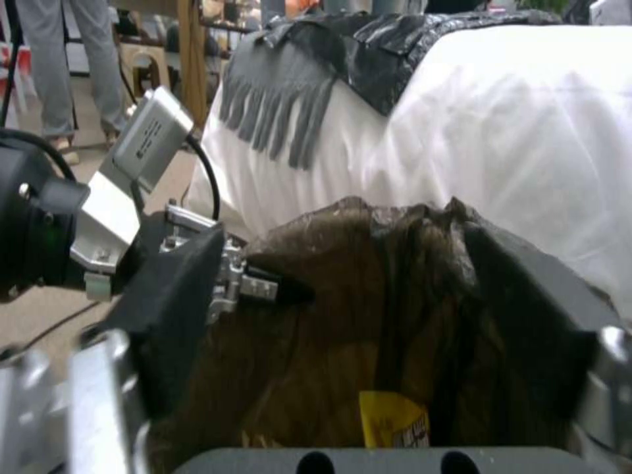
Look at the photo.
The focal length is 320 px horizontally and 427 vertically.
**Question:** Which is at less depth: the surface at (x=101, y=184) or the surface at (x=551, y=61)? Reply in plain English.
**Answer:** Between the surface at (x=551, y=61) and the surface at (x=101, y=184), the nearer to the camera turns out to be the surface at (x=101, y=184).

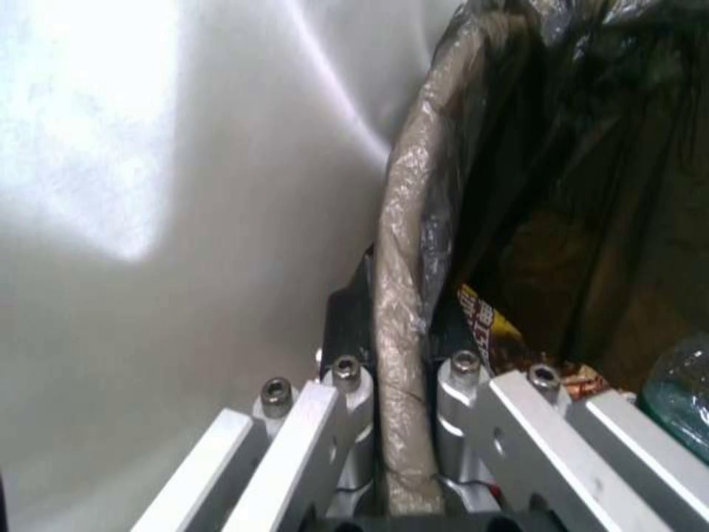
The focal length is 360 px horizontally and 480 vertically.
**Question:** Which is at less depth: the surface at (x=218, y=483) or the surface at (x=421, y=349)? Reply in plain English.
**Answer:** Between the surface at (x=421, y=349) and the surface at (x=218, y=483), the nearer to the camera turns out to be the surface at (x=218, y=483).

